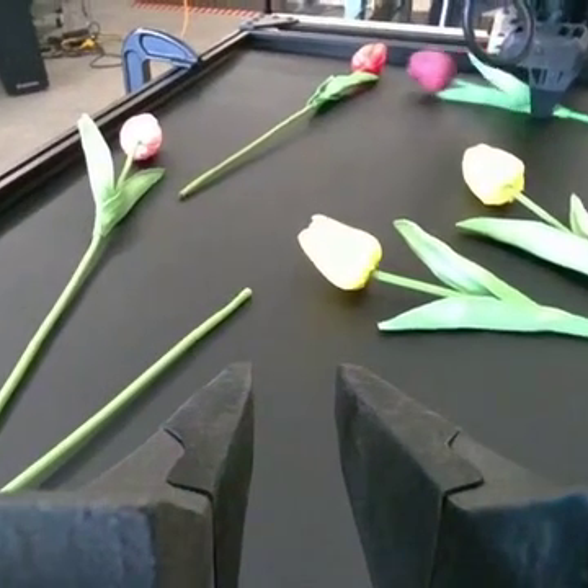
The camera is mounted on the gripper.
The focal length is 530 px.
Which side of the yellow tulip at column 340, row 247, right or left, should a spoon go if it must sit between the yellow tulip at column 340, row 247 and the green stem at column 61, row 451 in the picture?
left
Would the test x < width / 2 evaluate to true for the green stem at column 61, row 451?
yes
